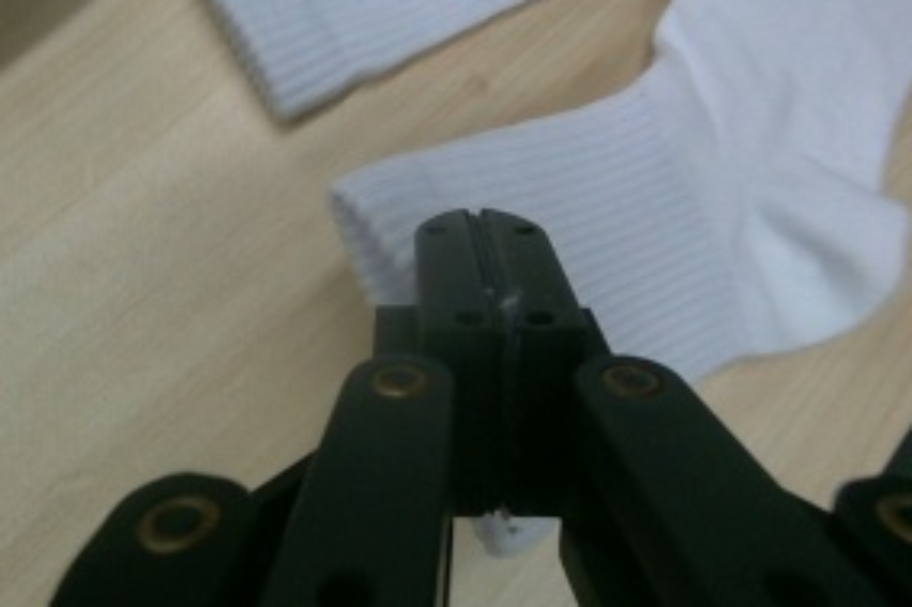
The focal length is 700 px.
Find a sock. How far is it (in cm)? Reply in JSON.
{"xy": [765, 59], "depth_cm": 19.8}
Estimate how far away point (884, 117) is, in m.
0.207
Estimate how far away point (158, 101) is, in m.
0.157
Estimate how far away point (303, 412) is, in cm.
15.5
